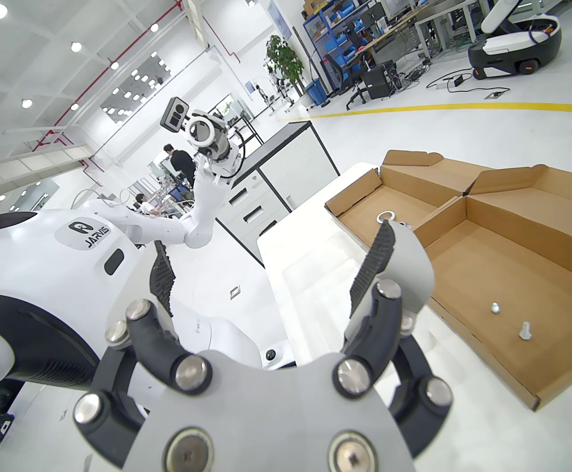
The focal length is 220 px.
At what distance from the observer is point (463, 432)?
255 millimetres

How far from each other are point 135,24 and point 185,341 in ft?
21.16

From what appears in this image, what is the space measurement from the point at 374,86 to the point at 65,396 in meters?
6.10

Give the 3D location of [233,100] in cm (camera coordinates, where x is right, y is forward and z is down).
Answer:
(-107.6, 553.2, -333.6)

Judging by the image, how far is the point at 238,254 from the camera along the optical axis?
257.7 centimetres

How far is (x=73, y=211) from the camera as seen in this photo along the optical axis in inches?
15.20

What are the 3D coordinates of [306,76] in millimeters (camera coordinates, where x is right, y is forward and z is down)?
(668, 4507, -3266)

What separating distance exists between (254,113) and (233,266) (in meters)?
4.74

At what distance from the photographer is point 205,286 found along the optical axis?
97.61 inches

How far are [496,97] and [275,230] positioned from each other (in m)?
2.42

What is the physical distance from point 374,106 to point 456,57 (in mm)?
1226

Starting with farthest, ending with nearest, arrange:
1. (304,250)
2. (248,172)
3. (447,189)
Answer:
(248,172) → (304,250) → (447,189)

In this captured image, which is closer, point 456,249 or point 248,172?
point 456,249

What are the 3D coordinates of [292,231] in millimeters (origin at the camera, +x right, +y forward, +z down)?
(66, 878, 13)

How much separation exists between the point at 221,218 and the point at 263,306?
2.789ft

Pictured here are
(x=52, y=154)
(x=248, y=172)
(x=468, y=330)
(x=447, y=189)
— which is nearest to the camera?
(x=468, y=330)

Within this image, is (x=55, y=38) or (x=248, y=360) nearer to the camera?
(x=248, y=360)

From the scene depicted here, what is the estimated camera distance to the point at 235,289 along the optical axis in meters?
2.08

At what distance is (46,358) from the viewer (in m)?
0.29

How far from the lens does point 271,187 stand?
1138 mm

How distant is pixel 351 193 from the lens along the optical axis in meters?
0.73

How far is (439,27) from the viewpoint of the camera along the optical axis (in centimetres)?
296.7

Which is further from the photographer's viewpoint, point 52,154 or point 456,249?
point 52,154
